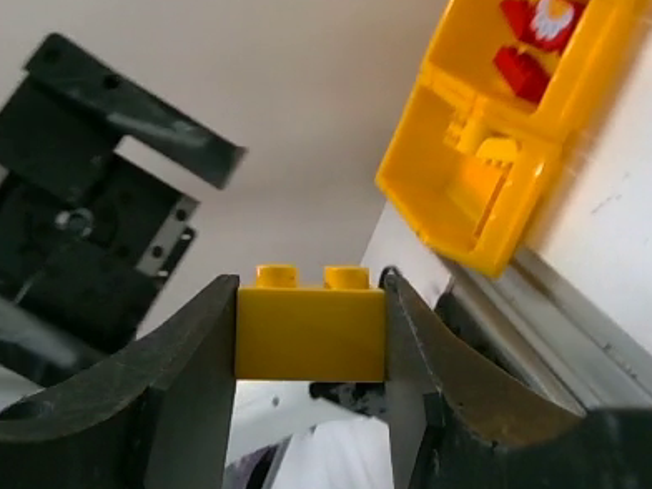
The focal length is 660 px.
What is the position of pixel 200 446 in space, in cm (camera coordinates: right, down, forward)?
(-2.0, 3.2, 10.6)

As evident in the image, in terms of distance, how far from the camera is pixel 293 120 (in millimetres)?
724

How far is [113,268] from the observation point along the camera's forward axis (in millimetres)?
281

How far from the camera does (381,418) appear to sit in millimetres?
506

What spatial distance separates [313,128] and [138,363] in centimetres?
65.6

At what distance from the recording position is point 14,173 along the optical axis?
11.11 inches

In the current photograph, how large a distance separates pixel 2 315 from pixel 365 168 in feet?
1.86

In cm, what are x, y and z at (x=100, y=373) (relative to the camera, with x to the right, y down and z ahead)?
(-3.1, 1.8, 9.1)

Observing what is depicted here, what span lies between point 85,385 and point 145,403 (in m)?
0.01

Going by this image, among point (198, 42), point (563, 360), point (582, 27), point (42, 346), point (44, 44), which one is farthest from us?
point (198, 42)

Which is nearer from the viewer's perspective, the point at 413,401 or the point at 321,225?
the point at 413,401

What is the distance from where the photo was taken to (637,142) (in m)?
0.45

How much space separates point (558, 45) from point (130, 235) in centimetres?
37.4

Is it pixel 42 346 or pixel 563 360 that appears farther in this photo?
pixel 563 360

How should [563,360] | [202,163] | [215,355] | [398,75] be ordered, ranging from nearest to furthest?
[215,355]
[202,163]
[563,360]
[398,75]

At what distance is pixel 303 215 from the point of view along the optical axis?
77.8 cm

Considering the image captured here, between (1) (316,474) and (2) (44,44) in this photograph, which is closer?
(2) (44,44)

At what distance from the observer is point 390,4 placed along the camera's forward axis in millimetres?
691

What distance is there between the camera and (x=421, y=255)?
69.1 centimetres

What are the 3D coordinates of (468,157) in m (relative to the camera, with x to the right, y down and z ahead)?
(0.141, -0.087, 0.644)

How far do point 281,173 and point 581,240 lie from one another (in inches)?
14.47

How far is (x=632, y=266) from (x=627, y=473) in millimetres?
442

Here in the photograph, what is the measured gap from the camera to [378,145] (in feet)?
2.49
